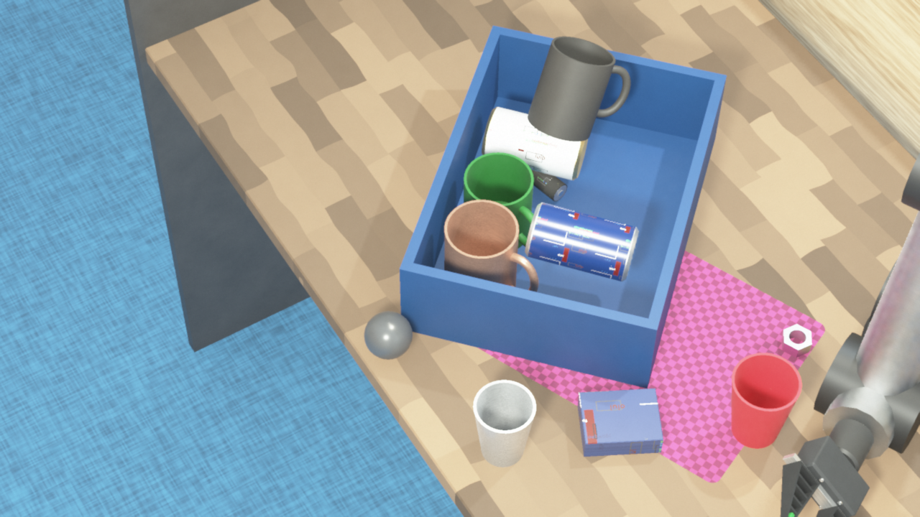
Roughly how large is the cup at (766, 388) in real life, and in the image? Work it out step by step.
Real size ≈ 10.8 cm
Opposite edges: (765, 447), (767, 353)
Size in the image = √((767 - 765)² + (447 - 353)²) = 94 px
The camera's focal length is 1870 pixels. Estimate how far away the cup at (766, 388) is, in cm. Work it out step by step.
Depth = focal length × real size / size in the image = 1870 × 10.8 / 94 = 214.9 cm
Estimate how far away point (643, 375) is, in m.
2.16
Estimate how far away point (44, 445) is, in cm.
295.3
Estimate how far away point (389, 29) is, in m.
2.52
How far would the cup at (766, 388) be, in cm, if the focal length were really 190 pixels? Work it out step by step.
Depth = focal length × real size / size in the image = 190 × 10.8 / 94 = 21.8 cm
